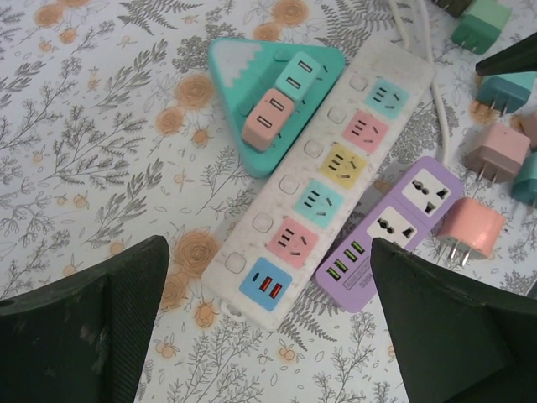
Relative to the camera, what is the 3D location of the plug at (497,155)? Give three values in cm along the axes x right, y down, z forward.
[21.9, -4.4, 30.8]
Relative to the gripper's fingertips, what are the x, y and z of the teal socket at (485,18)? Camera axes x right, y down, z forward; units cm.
[23.0, -21.1, 19.2]
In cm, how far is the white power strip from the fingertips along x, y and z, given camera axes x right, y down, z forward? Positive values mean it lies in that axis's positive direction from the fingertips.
[-0.5, 4.1, 13.1]
